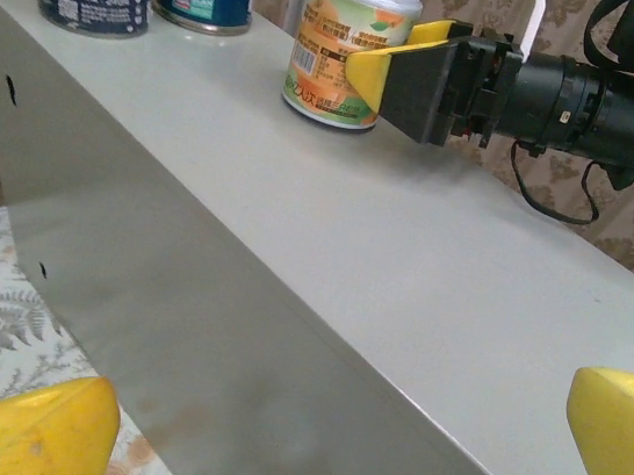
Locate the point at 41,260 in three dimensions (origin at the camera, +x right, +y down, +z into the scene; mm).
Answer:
(-290, 24, 484)

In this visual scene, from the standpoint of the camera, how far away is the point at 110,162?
281 millimetres

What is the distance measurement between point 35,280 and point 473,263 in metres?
0.50

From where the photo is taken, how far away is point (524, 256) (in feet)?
0.91

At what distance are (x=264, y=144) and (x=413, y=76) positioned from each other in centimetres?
9.8

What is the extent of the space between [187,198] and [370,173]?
0.12m

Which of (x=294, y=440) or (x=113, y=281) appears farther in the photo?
(x=113, y=281)

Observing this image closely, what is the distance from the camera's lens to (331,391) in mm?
213

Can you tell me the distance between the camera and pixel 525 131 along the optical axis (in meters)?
0.28

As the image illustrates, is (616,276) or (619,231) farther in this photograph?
(619,231)

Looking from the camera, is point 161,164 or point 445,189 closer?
point 161,164

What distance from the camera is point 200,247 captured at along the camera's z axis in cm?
24.6

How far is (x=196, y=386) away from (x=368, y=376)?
0.17m

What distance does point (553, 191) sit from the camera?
0.70 m

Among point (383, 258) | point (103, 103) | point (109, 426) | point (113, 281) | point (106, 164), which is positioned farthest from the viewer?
point (113, 281)

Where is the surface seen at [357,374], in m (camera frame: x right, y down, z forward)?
(0.017, 0.059, 0.196)

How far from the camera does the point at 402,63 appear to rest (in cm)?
25.3

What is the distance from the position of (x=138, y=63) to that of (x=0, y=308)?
38.0 cm

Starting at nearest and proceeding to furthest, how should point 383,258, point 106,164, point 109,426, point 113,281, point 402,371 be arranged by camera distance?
point 109,426, point 402,371, point 383,258, point 106,164, point 113,281

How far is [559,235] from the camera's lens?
304mm

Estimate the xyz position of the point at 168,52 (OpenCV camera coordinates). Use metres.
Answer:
(-0.107, -0.134, 0.327)

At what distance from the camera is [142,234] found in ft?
0.94

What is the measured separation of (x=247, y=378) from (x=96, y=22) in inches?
9.99
